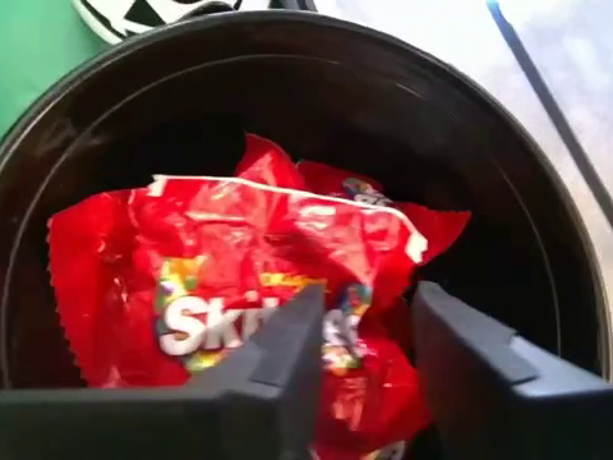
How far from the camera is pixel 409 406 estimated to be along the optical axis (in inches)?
4.13

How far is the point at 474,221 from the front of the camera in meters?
0.140

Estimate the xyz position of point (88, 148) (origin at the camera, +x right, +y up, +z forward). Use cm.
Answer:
(-5.5, 2.1, 10.9)

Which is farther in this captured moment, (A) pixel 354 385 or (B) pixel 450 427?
(A) pixel 354 385

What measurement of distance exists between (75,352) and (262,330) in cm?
5.6

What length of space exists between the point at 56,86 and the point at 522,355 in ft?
0.353

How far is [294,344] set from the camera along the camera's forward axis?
72 millimetres

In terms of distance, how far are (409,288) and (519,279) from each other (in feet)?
0.126

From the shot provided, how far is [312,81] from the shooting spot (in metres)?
0.131

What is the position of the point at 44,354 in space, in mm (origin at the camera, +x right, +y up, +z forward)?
(-60, -29, 99)

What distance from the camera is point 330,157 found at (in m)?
0.154

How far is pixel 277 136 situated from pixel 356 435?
9.7cm

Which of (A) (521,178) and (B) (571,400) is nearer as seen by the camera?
(B) (571,400)

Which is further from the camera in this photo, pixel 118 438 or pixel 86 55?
pixel 86 55

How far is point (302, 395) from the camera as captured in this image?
0.075m

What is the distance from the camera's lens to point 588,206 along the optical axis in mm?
1386

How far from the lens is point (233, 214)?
0.114 meters

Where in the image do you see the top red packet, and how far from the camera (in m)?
(356, 276), 0.111 m
